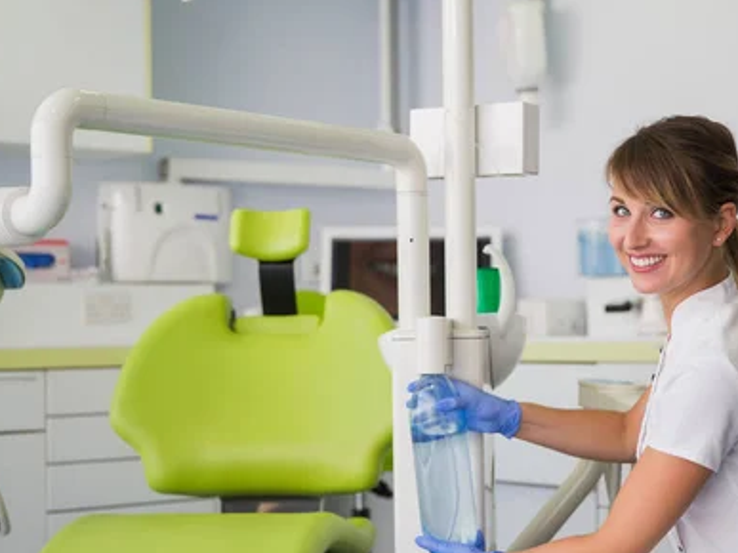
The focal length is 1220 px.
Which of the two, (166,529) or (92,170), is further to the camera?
(92,170)

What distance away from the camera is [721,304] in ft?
5.21

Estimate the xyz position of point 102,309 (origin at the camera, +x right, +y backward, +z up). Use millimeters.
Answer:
(-908, -4207, -114)

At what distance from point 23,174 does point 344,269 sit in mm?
1164

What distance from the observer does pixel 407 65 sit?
4959 millimetres

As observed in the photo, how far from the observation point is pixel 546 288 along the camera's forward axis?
4.42 m

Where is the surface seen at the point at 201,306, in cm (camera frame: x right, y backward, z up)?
(-32, -235, -6)

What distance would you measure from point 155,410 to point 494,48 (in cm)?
279

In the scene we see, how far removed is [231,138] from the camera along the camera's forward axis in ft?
5.17

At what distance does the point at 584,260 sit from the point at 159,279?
1483 millimetres

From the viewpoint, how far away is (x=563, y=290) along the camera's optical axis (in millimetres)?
4364

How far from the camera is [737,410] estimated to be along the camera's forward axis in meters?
1.47

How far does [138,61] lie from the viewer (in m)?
4.21

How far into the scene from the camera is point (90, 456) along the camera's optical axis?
379 centimetres

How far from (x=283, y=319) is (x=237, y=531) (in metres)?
0.63

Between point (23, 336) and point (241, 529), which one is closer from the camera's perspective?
point (241, 529)

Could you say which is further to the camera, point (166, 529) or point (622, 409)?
point (622, 409)

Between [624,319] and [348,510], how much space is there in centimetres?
164

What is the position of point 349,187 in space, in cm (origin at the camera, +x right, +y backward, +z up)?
(-8, -490, 35)

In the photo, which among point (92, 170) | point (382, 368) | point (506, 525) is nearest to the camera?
point (382, 368)

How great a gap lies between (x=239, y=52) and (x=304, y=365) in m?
2.72

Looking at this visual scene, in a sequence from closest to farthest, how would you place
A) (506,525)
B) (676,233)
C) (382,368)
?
1. (676,233)
2. (382,368)
3. (506,525)

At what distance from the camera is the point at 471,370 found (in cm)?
165
